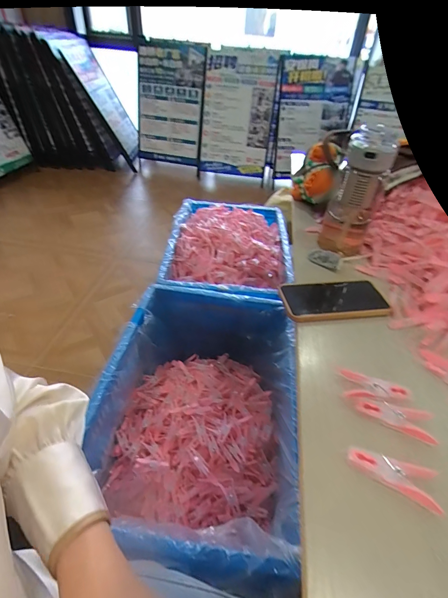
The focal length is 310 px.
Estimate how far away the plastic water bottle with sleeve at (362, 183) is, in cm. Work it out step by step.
Edge pixels: (380, 126), (337, 253)
True span ≈ 22.8 cm
Span in pixels = √((380 − 337)² + (253 − 126)²) = 134 px
Depth = focal length × true span / span in pixels = 310 × 22.8 / 134 = 52.7 cm
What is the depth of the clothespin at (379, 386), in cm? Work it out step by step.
Edge pixels: (340, 374), (409, 396)
True span ≈ 8.4 cm
Span in pixels = √((409 − 340)² + (396 − 374)²) = 72 px
Depth = focal length × true span / span in pixels = 310 × 8.4 / 72 = 36.2 cm
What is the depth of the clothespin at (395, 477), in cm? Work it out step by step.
Edge pixels: (347, 454), (443, 510)
True span ≈ 10.4 cm
Span in pixels = √((443 − 347)² + (510 − 454)²) = 111 px
Depth = focal length × true span / span in pixels = 310 × 10.4 / 111 = 29.0 cm
